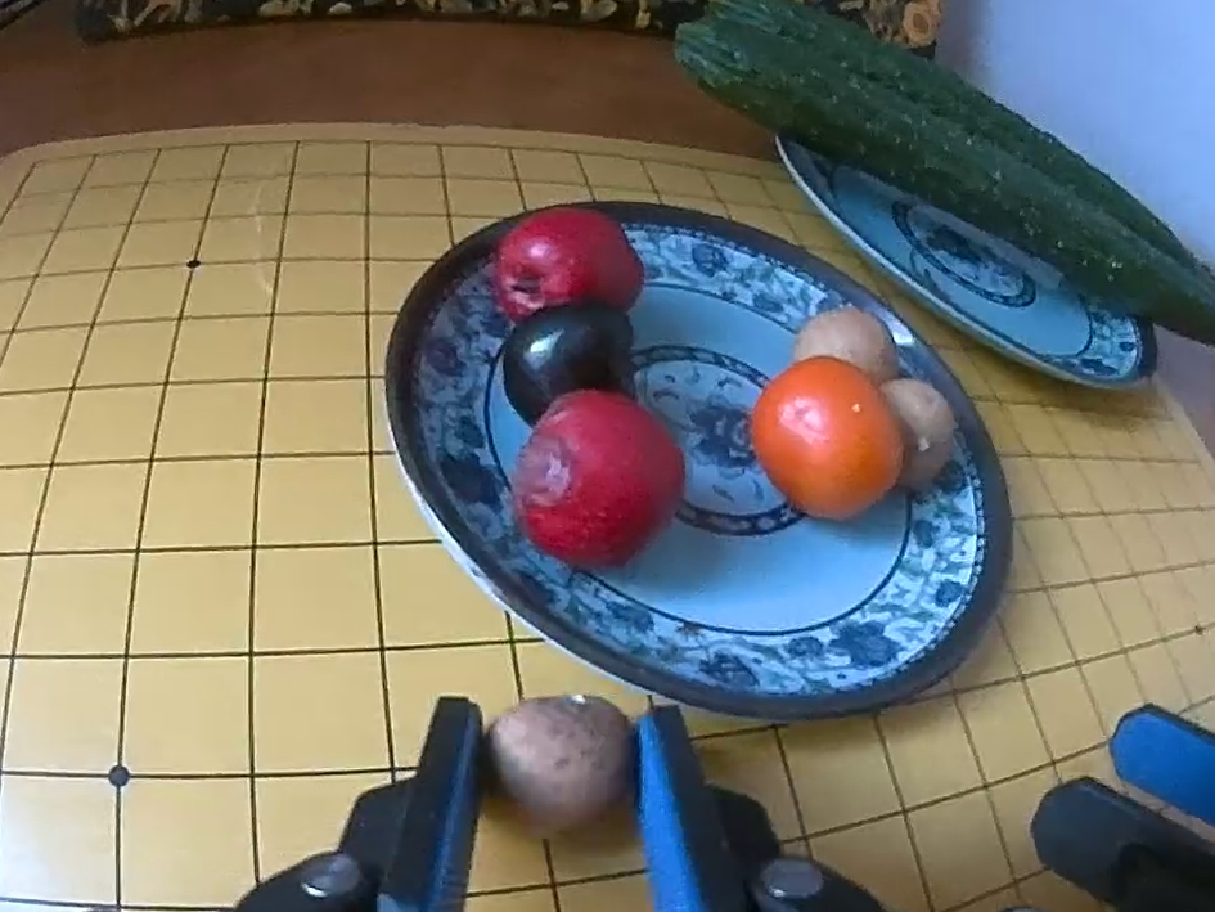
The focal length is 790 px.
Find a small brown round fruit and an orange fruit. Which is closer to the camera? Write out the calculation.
Small brown round fruit: pixel (842, 332), depth ≈ 17.5 cm
Orange fruit: pixel (828, 443), depth ≈ 15.0 cm
Comparison: 15.0 < 17.5
Answer: orange fruit
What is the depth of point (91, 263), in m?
0.18
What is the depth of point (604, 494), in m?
0.13
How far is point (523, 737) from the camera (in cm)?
11.1
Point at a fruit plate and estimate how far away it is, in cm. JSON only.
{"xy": [985, 286], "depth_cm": 25.3}
